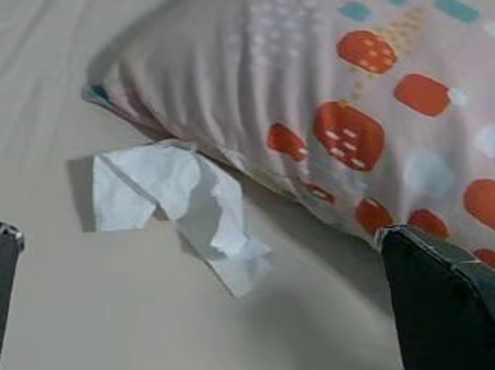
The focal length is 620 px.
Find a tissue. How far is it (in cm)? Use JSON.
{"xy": [179, 200], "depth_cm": 41.7}
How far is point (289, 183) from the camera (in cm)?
40.8
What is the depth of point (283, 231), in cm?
43.3
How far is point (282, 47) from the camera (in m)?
0.401
